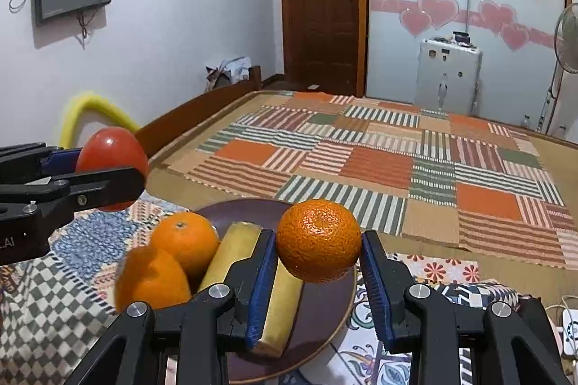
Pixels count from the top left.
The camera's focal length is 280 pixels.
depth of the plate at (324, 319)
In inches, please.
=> 7.1 in.
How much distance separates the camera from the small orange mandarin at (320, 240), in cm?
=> 10.4 cm.
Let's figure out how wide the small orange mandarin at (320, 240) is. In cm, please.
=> 3.4 cm.
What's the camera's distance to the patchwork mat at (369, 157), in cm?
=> 79.3 cm.
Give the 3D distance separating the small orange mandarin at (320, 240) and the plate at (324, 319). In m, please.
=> 0.109 m.
